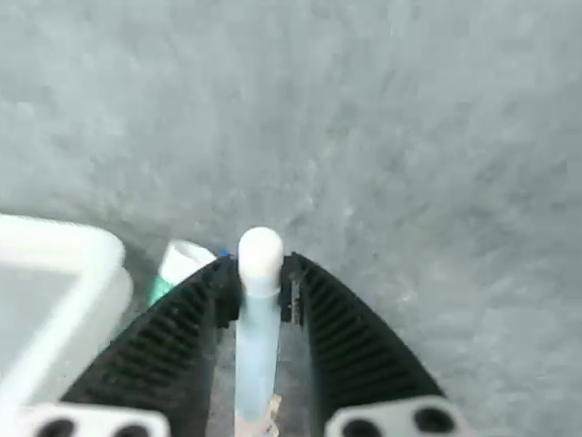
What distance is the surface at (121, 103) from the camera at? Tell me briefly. Maybe 0.172 m.
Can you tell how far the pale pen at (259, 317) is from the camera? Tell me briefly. Approximately 0.136 m.
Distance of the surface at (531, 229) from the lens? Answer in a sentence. It's roughly 0.177 m from the lens.
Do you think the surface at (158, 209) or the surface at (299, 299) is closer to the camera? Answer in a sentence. The surface at (299, 299) is closest.
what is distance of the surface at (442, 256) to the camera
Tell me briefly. 0.180 m from the camera.
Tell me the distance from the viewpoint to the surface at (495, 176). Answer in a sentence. It's about 0.173 m away.
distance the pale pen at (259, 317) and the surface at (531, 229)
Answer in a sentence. That's roughly 0.112 m.
